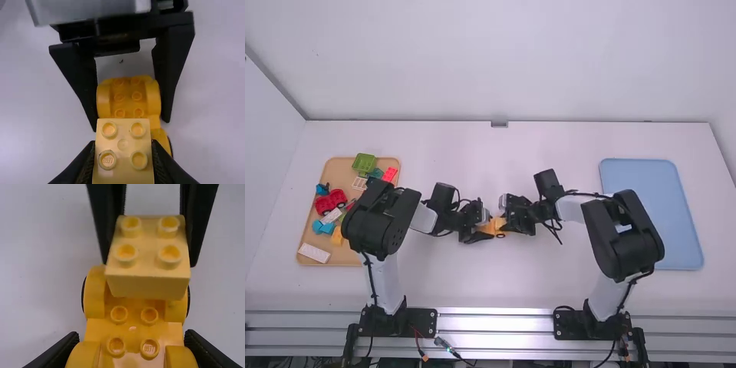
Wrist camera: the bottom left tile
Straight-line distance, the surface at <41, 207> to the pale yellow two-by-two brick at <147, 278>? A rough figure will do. 17 cm
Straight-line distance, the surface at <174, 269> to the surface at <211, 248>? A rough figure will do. 11 cm
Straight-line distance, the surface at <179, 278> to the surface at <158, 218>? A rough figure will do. 3 cm
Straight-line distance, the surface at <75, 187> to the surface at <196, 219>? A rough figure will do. 19 cm
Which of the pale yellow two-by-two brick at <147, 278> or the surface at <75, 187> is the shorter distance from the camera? The pale yellow two-by-two brick at <147, 278>
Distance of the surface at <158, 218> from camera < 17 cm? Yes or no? Yes
